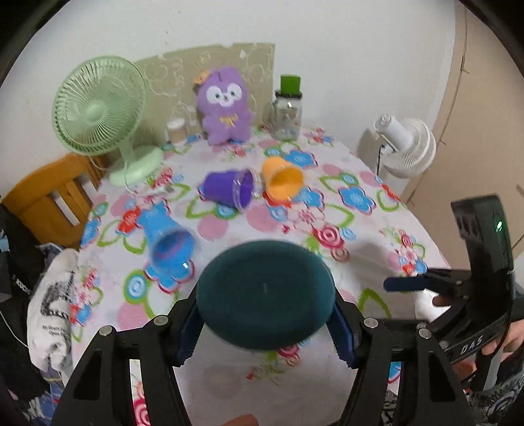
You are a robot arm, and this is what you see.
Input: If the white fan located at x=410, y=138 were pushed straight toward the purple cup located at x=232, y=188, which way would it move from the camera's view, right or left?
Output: left
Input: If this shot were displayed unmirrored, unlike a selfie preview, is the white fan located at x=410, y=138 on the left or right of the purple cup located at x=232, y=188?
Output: right
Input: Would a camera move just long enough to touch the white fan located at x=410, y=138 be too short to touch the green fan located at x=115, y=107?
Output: no
